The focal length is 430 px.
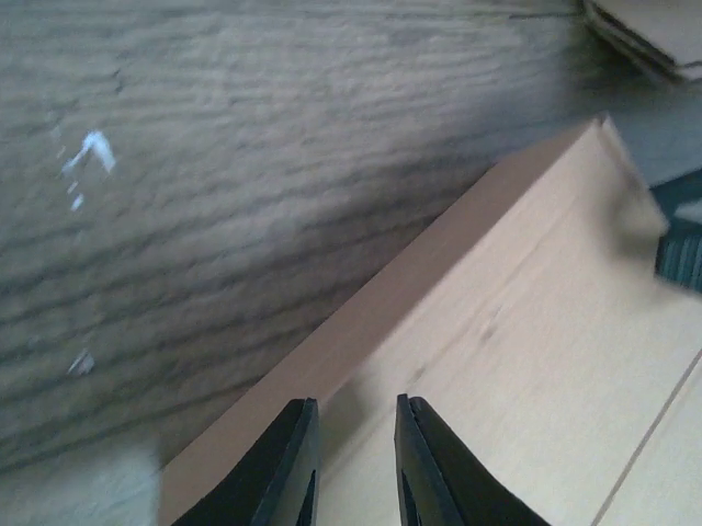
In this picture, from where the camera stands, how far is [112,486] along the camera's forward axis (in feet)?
0.407

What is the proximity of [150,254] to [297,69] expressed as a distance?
8.5 cm

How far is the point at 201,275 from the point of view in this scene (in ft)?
0.455

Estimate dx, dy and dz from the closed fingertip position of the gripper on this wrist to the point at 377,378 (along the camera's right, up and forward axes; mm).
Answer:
(5, 7, 11)

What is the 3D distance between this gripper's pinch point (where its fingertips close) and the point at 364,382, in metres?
0.012

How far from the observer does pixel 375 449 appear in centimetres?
10.3

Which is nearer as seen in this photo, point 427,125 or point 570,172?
point 570,172

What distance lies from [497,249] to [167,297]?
0.101 m

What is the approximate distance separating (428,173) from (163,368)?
0.404 ft

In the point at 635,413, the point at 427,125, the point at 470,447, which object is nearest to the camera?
the point at 470,447

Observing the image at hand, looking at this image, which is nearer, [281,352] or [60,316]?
[60,316]

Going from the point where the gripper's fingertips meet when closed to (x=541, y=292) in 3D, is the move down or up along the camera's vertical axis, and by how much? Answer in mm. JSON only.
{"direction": "up", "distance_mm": 27}

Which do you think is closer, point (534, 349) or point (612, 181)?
point (534, 349)

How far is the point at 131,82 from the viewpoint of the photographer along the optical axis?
5.27 inches

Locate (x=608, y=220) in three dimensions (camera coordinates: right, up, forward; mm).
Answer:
(85, 16, 144)

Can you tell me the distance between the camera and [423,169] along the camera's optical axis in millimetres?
178

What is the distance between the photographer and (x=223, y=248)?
0.466 feet

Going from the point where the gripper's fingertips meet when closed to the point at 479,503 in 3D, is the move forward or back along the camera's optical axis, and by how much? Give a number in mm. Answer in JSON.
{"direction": "back", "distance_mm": 42}

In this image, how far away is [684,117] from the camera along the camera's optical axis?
0.862 feet

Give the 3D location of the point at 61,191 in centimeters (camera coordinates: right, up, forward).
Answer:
(-8.6, 2.2, 12.4)

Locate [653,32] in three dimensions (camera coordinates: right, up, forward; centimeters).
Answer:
(14.7, 11.6, 21.0)

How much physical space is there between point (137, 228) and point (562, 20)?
0.228 m

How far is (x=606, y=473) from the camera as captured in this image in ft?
0.434

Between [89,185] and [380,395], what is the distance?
10.4cm

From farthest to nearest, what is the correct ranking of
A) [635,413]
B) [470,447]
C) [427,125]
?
[427,125], [635,413], [470,447]

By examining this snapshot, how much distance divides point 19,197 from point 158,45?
0.208 feet

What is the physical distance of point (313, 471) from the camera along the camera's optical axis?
0.088 meters
